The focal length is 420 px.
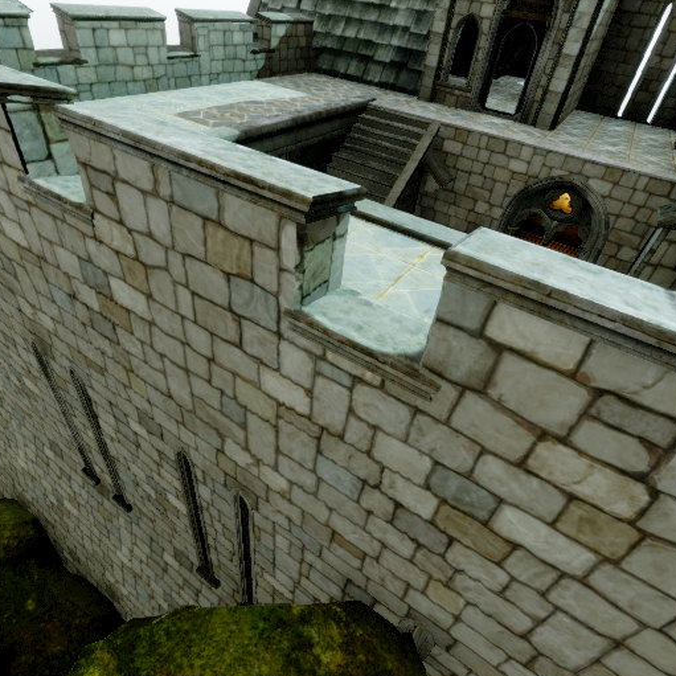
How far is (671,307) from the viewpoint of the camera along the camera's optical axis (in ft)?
6.24

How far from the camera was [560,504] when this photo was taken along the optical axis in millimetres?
2485

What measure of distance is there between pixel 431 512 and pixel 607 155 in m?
11.3

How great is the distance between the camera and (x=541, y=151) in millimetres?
10444

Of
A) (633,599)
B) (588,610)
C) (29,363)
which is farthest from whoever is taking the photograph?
(29,363)

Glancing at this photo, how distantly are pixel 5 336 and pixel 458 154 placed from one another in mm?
11279

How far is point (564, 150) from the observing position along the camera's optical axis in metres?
10.3

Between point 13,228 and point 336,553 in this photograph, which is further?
point 13,228

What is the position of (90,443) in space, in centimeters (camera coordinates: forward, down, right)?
(778, 184, -439)

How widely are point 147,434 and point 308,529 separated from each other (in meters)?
2.68

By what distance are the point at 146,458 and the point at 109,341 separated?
2.23 m

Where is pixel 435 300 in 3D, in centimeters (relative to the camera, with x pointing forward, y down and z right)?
(477, -44, 111)

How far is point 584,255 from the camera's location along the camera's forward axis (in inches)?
449

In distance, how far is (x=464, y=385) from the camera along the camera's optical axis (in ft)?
7.88

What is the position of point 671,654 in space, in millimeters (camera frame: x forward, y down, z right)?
(2626, 1852, 1970)

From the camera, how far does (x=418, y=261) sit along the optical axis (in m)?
5.40

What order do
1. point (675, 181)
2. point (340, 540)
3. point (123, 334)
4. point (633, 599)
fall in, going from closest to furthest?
point (633, 599) < point (340, 540) < point (123, 334) < point (675, 181)

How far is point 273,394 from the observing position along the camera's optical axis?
141 inches

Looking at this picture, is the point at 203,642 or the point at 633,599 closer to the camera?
the point at 633,599

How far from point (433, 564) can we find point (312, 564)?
1.91 m

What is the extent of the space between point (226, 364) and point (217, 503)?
2790 millimetres

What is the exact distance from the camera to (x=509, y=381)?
2.24 m
